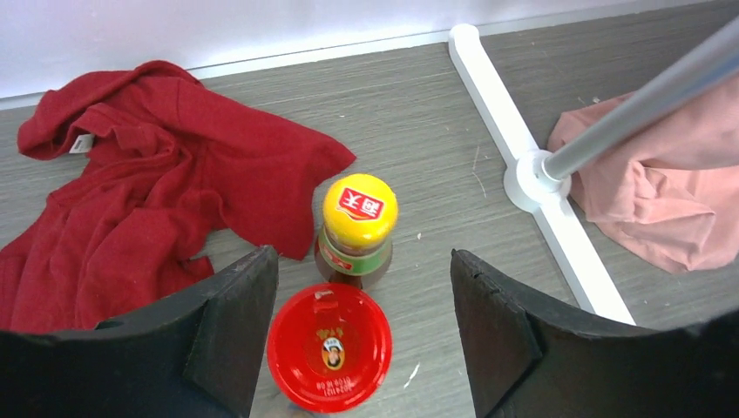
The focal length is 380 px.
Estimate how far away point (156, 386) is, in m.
0.065
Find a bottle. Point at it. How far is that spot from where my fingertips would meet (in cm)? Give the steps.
Where the fingertips would meet: at (363, 256), depth ≈ 14.9 cm
Bottle: at (352, 252), depth ≈ 17.8 cm
Forward = object depth - fingertip depth = 17.8 - 14.9 = 2.9 cm
Right of the fingertips ≈ -0.5 cm
Down from the fingertips ≈ 0.1 cm
Total distance = √(forward² + right² + down²) = √(2.9² + (-0.5)² + 0.1²) = 2.9 cm
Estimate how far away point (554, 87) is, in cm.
42.0
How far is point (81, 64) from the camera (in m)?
0.359
